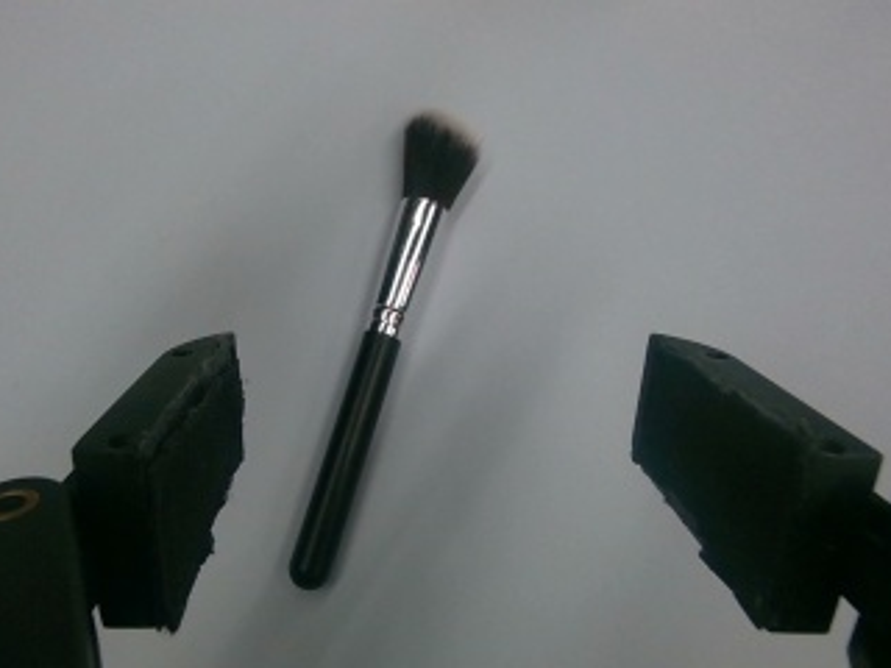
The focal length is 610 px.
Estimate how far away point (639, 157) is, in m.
0.203
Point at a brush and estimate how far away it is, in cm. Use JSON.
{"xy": [438, 143], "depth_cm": 19.3}
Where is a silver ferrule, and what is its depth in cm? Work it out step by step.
Pixel: (421, 212)
Opposite edges: (380, 332), (425, 198)
Apparent size = √((425 − 380)² + (332 − 198)²) = 141 px
Actual size ≈ 4.6 cm
Distance = focal length × actual size / apparent size = 610 × 4.6 / 141 = 19.9 cm
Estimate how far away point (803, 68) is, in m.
0.209
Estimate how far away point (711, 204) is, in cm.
19.7
